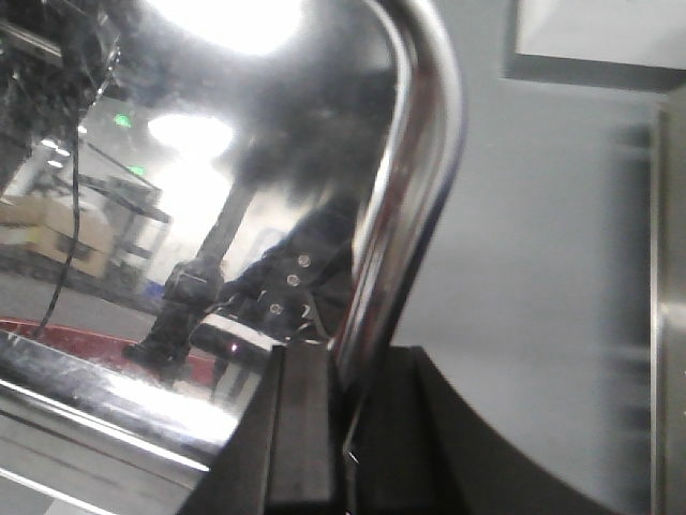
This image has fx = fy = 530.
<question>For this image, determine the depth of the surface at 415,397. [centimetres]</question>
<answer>The camera is 9.3 cm from the surface at 415,397.</answer>
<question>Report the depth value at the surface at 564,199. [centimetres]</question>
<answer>It's roughly 116.5 cm from the lens.</answer>
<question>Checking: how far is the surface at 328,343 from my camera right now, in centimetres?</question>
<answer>Roughly 11.5 cm.</answer>
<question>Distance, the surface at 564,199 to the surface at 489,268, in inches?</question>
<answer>That's roughly 9.9 in.</answer>
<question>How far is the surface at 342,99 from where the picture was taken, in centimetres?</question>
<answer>Looks like 21.6 cm.</answer>
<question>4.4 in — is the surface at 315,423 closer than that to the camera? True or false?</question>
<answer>true</answer>
